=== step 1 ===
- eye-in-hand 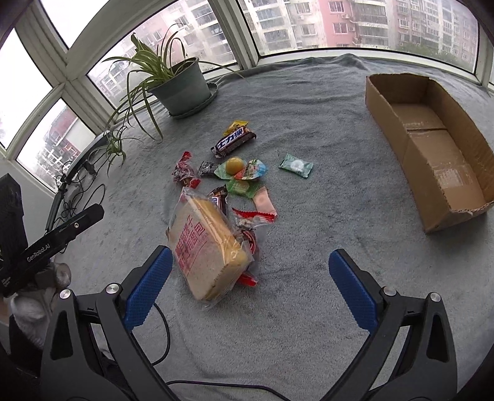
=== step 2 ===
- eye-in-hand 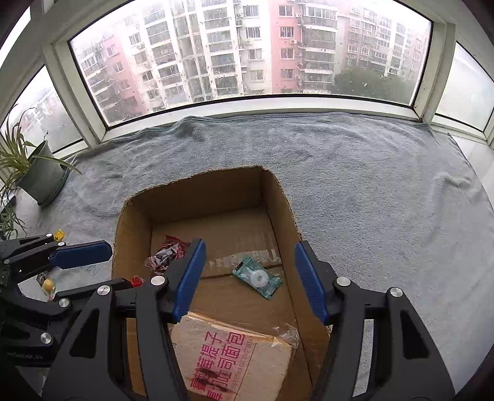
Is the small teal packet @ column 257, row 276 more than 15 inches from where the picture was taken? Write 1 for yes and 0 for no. 0
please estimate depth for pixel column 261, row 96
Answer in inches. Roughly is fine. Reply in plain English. The camera sees pixel column 261, row 96 at a depth of 15 inches.
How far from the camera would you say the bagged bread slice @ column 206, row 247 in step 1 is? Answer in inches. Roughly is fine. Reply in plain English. Looking through the camera, the bagged bread slice @ column 206, row 247 in step 1 is about 7 inches away.
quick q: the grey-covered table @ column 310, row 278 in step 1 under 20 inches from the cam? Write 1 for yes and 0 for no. 1
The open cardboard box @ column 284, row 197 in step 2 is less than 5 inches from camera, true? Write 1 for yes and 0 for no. 0
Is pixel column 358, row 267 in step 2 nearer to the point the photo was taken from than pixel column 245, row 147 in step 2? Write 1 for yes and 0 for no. 1
